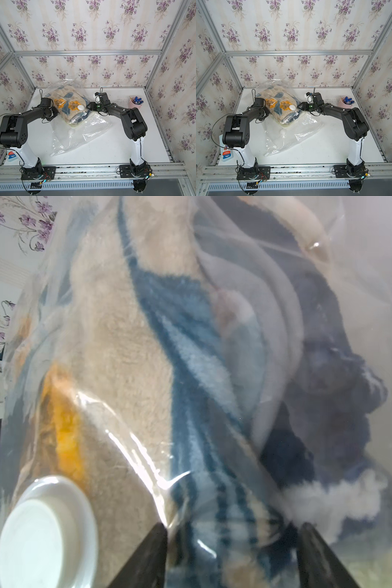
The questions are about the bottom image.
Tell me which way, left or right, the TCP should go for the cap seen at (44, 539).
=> left
